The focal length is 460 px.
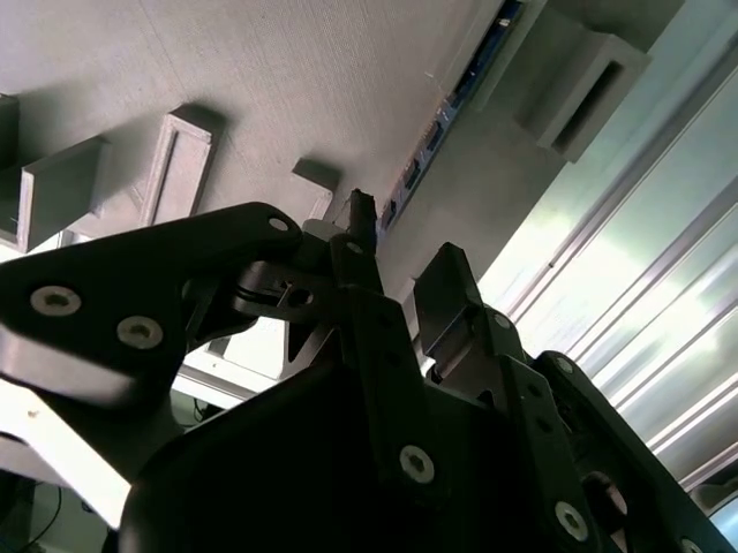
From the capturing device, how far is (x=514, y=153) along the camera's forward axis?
0.551 feet

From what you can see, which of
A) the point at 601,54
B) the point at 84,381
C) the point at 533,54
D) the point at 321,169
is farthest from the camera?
the point at 321,169

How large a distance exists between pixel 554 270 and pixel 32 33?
0.218 m

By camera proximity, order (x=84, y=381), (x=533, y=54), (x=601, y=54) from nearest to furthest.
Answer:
(x=84, y=381) → (x=601, y=54) → (x=533, y=54)

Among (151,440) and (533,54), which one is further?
(533,54)

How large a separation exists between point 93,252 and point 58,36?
12.6 cm

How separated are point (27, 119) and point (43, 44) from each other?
0.101ft

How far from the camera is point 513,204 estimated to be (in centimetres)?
17.8

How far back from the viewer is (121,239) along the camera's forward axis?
0.276ft

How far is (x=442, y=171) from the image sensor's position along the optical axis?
17.3cm

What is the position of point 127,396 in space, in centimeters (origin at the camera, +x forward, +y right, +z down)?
(6.3, -3.4, 1.7)

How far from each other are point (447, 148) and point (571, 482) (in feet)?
0.406

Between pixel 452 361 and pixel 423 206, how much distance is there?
0.078 meters

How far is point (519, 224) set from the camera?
18.2cm

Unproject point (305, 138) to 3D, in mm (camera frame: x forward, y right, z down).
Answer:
(169, -23, -50)

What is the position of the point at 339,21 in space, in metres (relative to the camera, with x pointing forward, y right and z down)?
(0.148, -0.009, -0.083)

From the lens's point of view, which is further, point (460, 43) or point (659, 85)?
point (659, 85)

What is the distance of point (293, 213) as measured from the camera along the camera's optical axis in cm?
17.8

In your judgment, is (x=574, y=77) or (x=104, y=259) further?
(x=574, y=77)

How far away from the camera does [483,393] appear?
100 millimetres

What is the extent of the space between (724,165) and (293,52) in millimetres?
166

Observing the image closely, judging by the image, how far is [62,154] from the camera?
15.6 cm

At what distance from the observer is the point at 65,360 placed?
0.199ft
